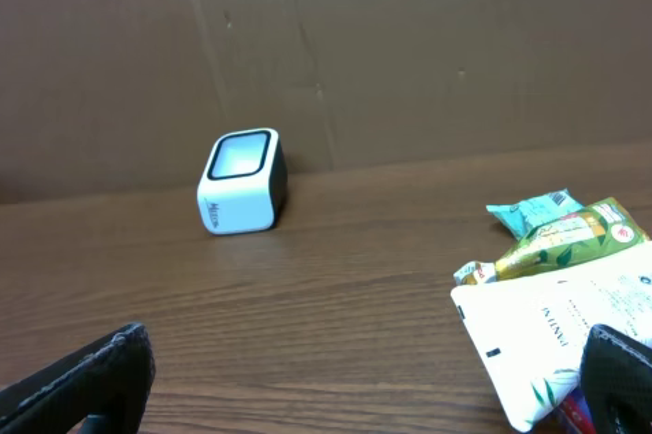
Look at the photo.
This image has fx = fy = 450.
Estimate the distance from the fingertips to the scanner.
Something like 43.8 cm.

How far are you from the white tube? Measure from the fingertips.
Estimated at 20.7 cm.

